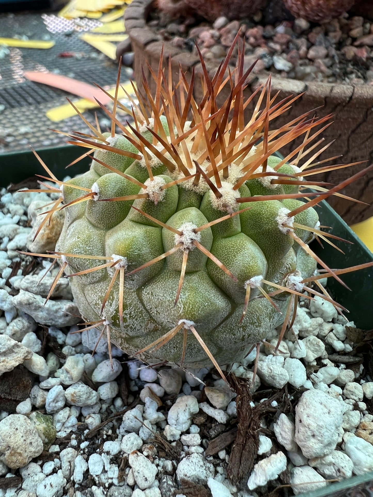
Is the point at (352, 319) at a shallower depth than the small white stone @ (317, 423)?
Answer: no
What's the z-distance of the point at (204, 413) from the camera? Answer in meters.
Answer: 0.14 meters
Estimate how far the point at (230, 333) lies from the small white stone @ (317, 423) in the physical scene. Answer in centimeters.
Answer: 3 centimeters
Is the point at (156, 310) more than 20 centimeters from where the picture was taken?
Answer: no
